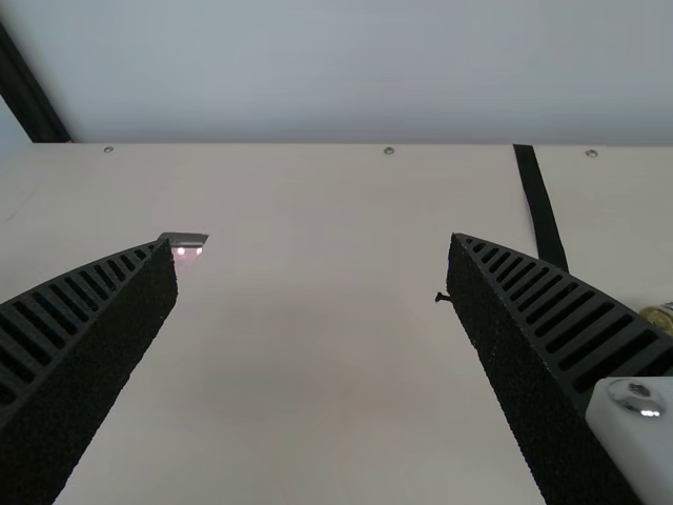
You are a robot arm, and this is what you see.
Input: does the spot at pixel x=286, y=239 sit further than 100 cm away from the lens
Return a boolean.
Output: False
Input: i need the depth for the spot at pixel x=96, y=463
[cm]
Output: Estimated at 30.5 cm.
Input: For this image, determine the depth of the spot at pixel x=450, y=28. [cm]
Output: Somewhere near 50.7 cm.
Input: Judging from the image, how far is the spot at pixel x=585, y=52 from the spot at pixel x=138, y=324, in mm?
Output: Just about 593 mm.
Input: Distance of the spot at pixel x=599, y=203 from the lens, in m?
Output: It's roughly 0.450 m from the lens.
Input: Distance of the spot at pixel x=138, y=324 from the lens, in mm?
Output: Close to 101 mm.
